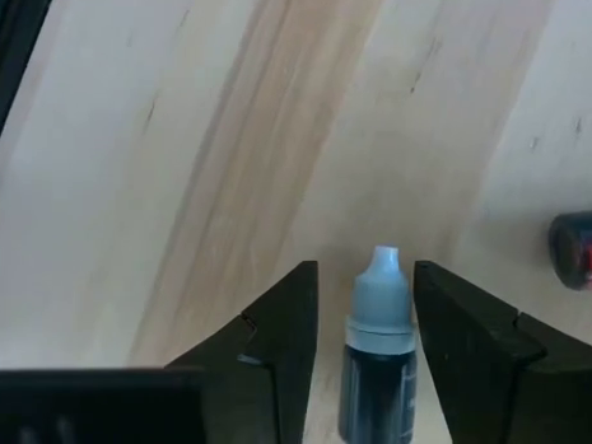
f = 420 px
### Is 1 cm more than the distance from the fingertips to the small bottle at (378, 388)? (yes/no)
No.

